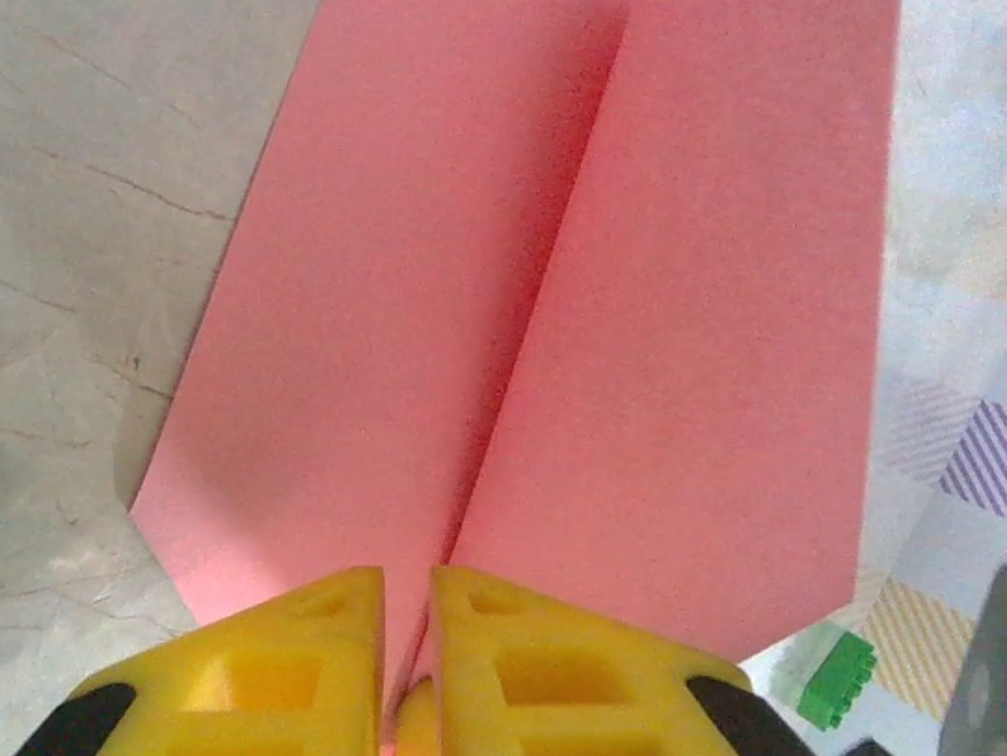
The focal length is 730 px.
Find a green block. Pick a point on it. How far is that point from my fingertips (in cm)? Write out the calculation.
Where the fingertips would meet: at (407, 604), depth ≈ 9.3 cm
Green block: at (847, 669), depth ≈ 50.4 cm
Forward = object depth - fingertip depth = 50.4 - 9.3 = 41.1 cm
Right of the fingertips ≈ 31.1 cm
Down from the fingertips ≈ 20.3 cm
Distance = sqrt(forward^2 + right^2 + down^2) = sqrt(41.1^2 + 31.1^2 + 20.3^2) = 55.4 cm
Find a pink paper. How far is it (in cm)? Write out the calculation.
Position in the image: (674, 473)
Edge pixels: (573, 189), (878, 288)
Apparent size = sqrt((878 - 573)^2 + (288 - 189)^2) = 321 px
Real size ≈ 4.4 cm
Depth = focal length * real size / apparent size = 730 * 4.4 / 321 = 10.0 cm
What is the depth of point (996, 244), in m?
0.397
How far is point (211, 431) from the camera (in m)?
0.096
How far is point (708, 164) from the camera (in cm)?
10.0
